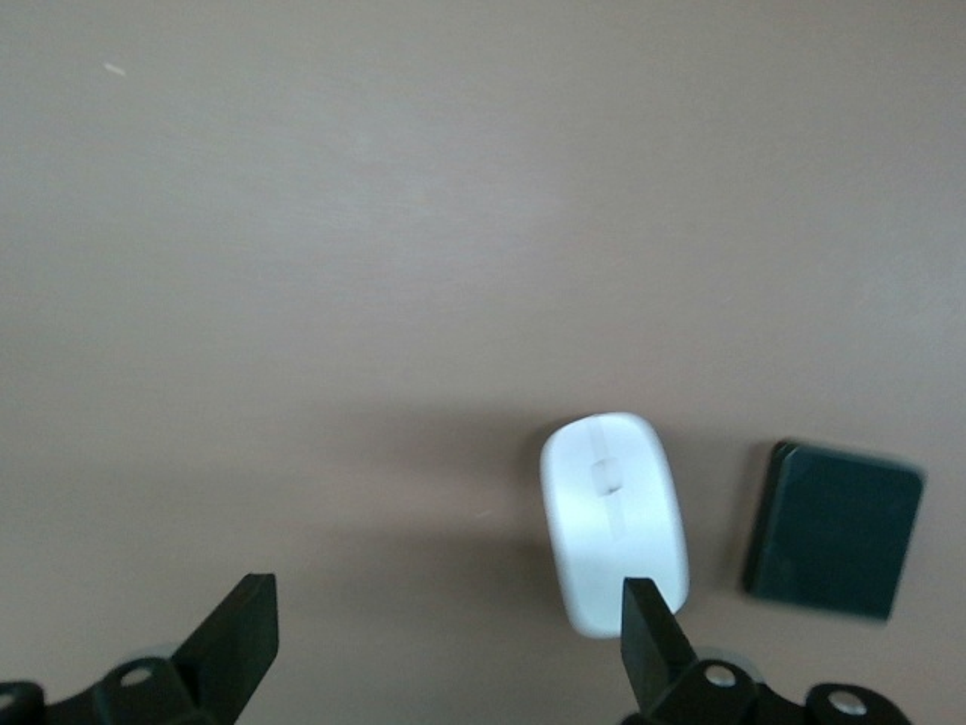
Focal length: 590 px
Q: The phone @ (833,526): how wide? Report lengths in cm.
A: 7.7 cm
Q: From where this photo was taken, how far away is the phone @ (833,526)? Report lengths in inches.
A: 11.4 in
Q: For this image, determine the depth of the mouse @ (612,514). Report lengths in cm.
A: 27.6 cm
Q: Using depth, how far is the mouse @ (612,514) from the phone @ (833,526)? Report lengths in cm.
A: 11.6 cm
